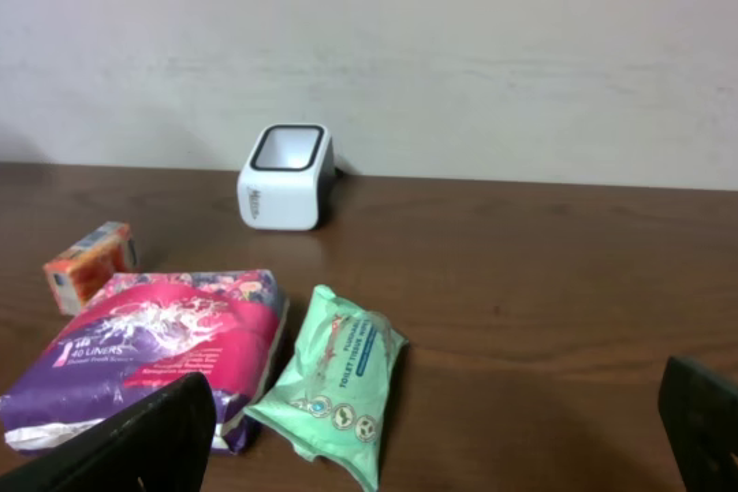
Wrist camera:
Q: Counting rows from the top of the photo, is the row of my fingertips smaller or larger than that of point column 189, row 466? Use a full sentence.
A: The row number is smaller for the fingertips.
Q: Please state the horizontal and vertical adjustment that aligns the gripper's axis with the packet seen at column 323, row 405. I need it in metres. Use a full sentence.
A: Move the gripper 0.057 m to the left and 0.110 m down.
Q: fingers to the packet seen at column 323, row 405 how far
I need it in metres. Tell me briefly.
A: 0.168 m from the fingertips.
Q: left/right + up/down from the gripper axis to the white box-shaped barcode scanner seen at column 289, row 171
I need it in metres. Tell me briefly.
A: You'd move 0.147 m to the left and 0.052 m down.
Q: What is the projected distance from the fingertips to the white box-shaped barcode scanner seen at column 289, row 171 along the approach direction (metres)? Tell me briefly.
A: Approx. 0.381 m.
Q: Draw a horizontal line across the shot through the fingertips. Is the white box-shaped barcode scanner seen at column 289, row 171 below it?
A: No.
